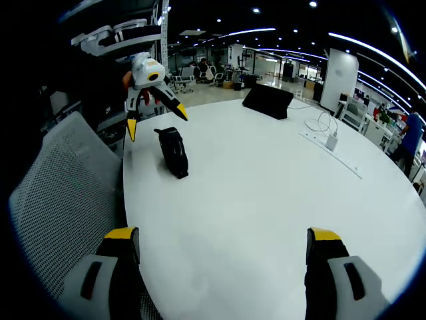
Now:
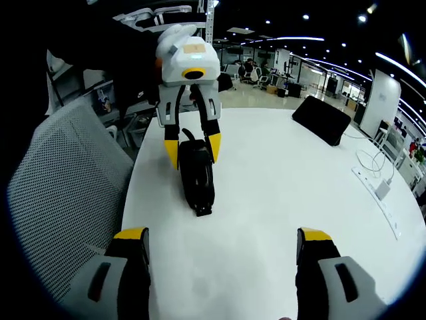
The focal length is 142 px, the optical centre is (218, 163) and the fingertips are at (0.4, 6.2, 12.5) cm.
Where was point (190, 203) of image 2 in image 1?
[172, 170]
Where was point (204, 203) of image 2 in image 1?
[182, 168]
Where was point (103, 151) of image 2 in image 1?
[96, 158]
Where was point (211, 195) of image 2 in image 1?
[185, 161]
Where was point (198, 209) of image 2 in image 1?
[179, 174]
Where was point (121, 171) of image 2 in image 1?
[113, 171]
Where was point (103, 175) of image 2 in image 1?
[97, 180]
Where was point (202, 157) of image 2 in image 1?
[175, 135]
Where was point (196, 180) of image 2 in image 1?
[174, 149]
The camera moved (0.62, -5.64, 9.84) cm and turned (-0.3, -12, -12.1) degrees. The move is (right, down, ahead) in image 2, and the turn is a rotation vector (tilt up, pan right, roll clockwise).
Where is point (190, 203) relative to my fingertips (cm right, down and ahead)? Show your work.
In image 1: (172, 170)
Lens distortion: small
Corrected for the turn = (172, 170) rotated by (0.3, 12, 12.1) degrees = (203, 163)
Parallax in y = 163 - 203 = -40 px
Pixels from centre = 163 - 163 = 0 px
Depth = (focal length × move down - pixels from centre × move ahead) / parallax = (142 × (-5.64) - 0 × 9.84) / (-40) = (-800.88 - 0) / (-40) = -800.88 / (-40) = 20.0 cm
Right of the camera ≈ -4.1 cm
Down from the camera ≈ 5.9 cm
From the fingertips = (right, down, depth) - fingertips = (-4.1, 5.9, 20.0) - (0.4, 6.2, 12.5) = (-4.5, -0.3, 7.5) cm
Between the fingers? no
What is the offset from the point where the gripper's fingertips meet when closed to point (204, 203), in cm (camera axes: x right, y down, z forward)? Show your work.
In image 1: (182, 168)
Lens distortion: small
Corrected for the turn = (182, 168) rotated by (0.3, 12, 12.1) degrees = (212, 163)
Parallax in y = 163 - 203 = -40 px
Pixels from centre = 163 - 163 = 0 px
Depth = (focal length × move down - pixels from centre × move ahead) / parallax = (142 × (-5.64) - 0 × 9.84) / (-40) = (-800.88 - 0) / (-40) = -800.88 / (-40) = 20.0 cm
Right of the camera = (x - centre x) × depth / focal length = (204 - 218) × 20.0 / 142 = -2.0 cm
Down from the camera = (y - centre y) × depth / focal length = (203 - 163) × 20.0 / 142 = 5.6 cm
From the fingertips = (right, down, depth) - fingertips = (-2.0, 5.6, 20.0) - (0.4, 6.2, 12.5) = (-2.4, -0.6, 7.5) cm
Between the fingers? no
